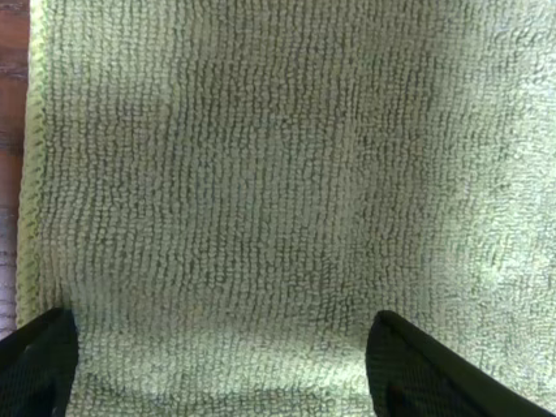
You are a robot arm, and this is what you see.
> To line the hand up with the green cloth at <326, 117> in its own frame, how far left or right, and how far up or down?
right: 26 mm; up: 42 mm
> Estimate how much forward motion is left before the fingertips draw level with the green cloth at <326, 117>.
about 25 mm
